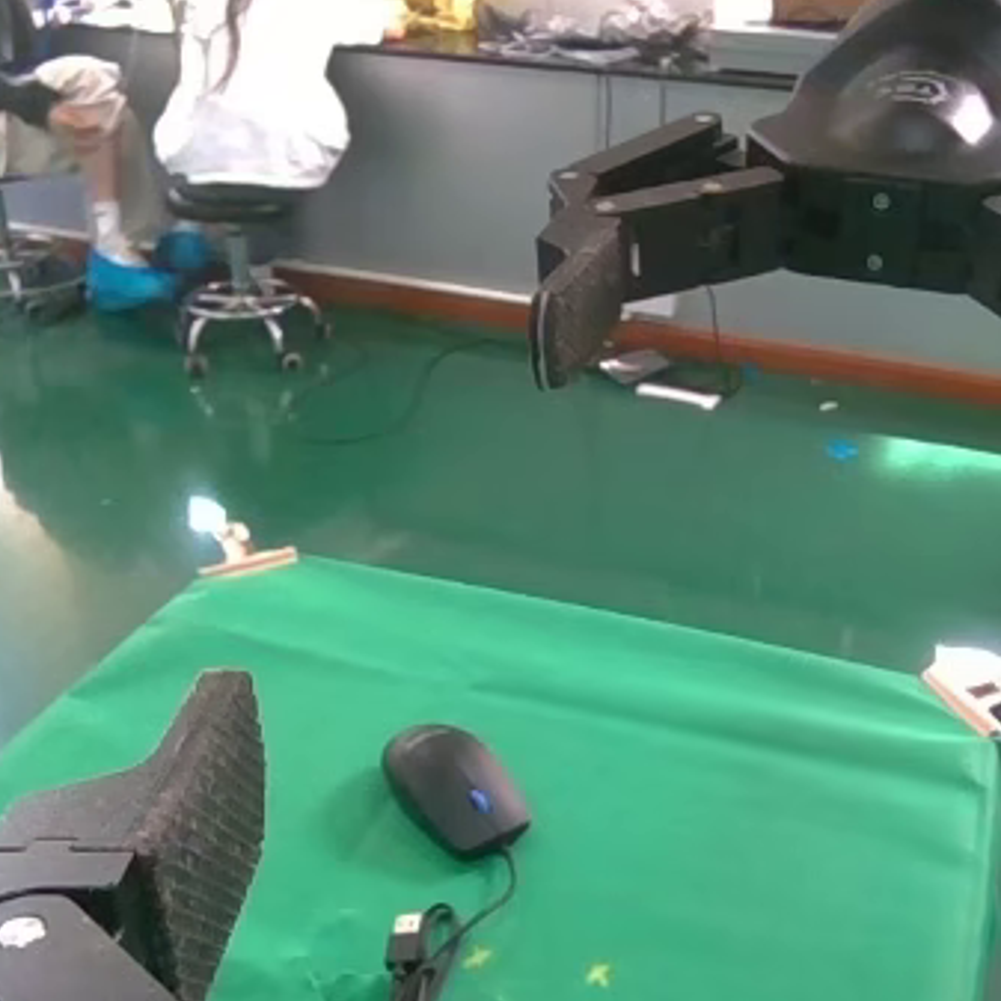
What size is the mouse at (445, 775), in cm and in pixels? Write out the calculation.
Physical size ≈ 8.7 cm
Opposite edges: (410, 728), (501, 849)
Size in the image = √((501 − 410)² + (849 − 728)²) = 151 px
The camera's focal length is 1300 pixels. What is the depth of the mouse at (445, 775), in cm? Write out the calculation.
Depth = focal length × physical size ÷ size in the image = 1300 × 8.7 ÷ 151 = 74.9 cm
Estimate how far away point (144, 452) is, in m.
2.916
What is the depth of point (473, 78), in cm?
327.5
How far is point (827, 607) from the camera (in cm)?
241.2
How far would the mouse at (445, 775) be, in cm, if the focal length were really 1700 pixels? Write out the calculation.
Depth = focal length × physical size ÷ size in the image = 1700 × 8.7 ÷ 151 = 97.9 cm
